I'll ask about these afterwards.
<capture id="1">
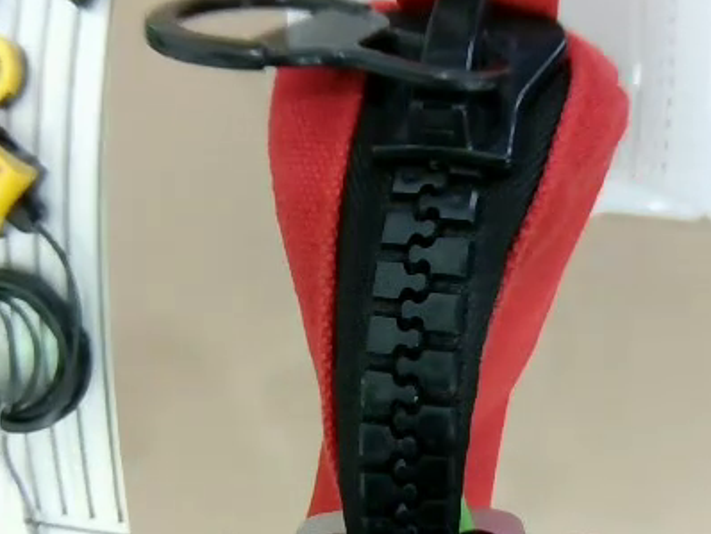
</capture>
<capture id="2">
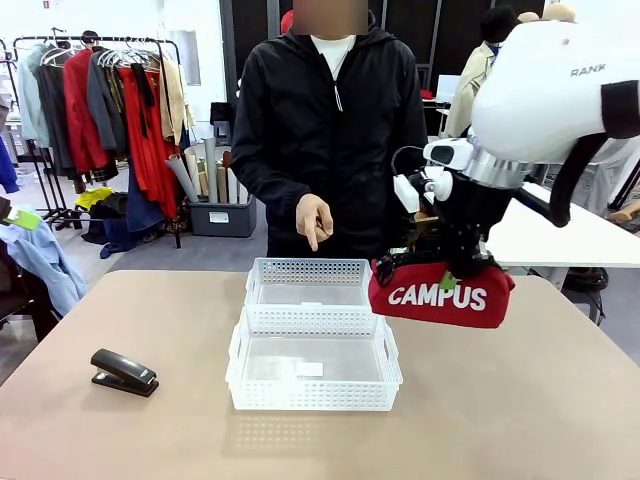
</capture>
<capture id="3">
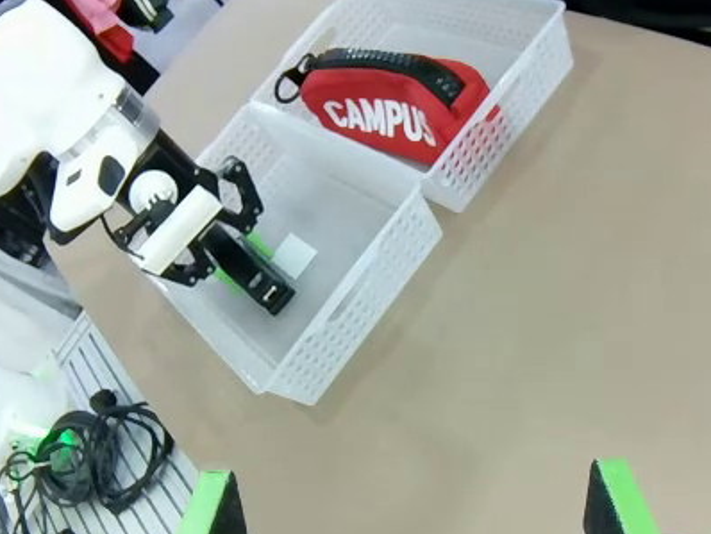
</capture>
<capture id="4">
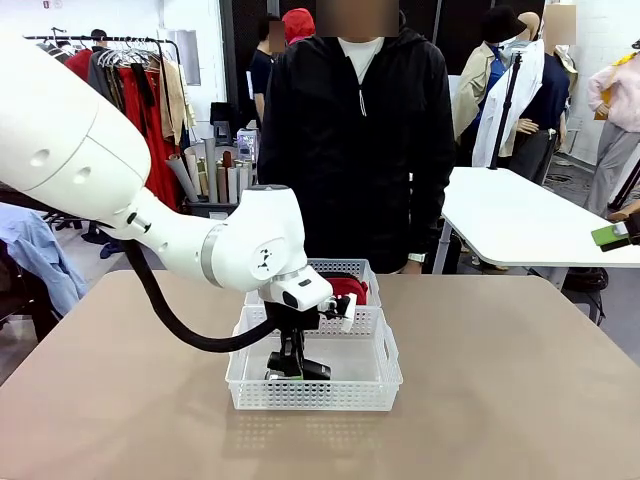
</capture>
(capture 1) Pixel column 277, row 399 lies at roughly 39.5 cm from the camera.
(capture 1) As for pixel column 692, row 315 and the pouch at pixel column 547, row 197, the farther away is pixel column 692, row 315.
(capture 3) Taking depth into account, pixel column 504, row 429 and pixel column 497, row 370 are 4.7 cm apart.
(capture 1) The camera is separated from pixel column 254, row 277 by 38.0 cm.
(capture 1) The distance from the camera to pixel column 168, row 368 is 39.1 cm.
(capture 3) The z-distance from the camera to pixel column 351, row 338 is 54.0 cm.
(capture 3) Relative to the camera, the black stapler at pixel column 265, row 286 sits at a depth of 61.1 cm.
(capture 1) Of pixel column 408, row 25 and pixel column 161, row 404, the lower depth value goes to pixel column 408, row 25.
